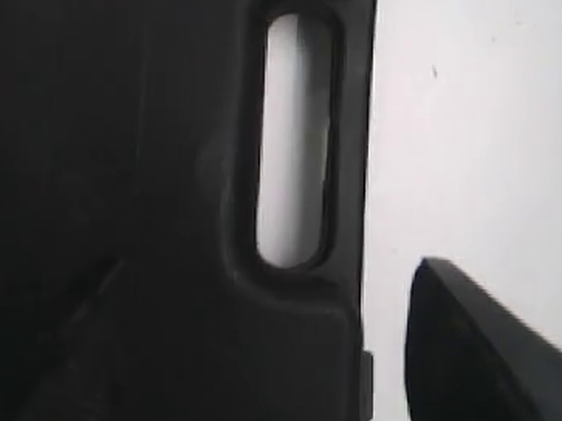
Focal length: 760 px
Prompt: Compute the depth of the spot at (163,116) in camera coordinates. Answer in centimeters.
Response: About 24.2 cm

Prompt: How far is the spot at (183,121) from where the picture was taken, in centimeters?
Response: About 24.2 cm

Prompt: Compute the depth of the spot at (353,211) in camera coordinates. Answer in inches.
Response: About 10.4 in

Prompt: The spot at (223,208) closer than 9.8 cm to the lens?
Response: No

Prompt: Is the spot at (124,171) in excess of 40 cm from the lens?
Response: No

